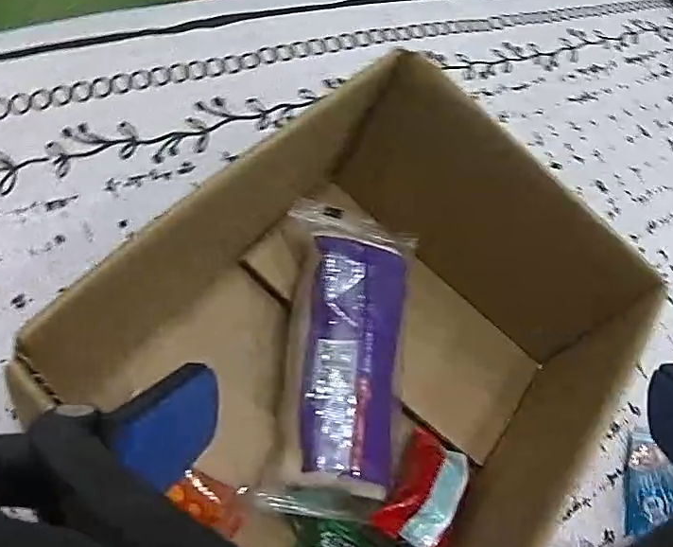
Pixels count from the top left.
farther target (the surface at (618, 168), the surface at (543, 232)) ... surface at (618, 168)
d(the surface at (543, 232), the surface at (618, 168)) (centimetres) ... 18.0
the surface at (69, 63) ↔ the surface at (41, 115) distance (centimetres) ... 3.3
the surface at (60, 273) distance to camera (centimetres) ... 28.4
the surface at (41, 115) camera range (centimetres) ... 30.5
